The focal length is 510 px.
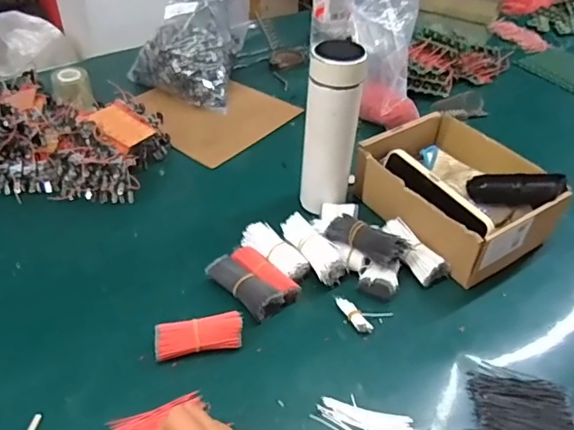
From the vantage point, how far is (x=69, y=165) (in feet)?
2.196

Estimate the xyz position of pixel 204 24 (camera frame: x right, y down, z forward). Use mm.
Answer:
(-143, -324, 871)

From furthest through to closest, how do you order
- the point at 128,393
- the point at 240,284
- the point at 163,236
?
the point at 163,236, the point at 240,284, the point at 128,393

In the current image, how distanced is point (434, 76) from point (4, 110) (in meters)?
0.712

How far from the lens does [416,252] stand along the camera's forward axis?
63.5 centimetres

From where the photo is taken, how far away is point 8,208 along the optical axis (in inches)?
27.01

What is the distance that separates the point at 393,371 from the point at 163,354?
24.0cm

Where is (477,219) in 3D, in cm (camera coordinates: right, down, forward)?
(21.4, 0.5, 58.8)

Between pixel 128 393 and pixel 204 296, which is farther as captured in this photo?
pixel 204 296

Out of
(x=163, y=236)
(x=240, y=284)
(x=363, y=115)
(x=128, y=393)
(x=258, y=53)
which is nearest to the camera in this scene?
(x=128, y=393)

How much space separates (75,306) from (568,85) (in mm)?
1009

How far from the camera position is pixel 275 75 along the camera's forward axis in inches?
39.61

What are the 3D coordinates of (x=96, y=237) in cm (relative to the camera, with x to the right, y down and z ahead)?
(-25.0, 3.0, 65.2)

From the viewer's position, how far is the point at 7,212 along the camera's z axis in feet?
2.233

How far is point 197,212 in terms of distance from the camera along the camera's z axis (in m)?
0.711

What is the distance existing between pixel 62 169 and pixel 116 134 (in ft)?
0.298

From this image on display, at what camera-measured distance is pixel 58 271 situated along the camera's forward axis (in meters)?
0.599

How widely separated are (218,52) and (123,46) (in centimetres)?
123.9

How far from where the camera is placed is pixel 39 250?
628 millimetres

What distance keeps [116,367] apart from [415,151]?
1.620ft

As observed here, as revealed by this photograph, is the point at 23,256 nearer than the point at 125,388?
No

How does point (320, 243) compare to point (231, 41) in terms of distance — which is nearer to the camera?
point (320, 243)

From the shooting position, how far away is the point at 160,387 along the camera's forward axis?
0.503 metres
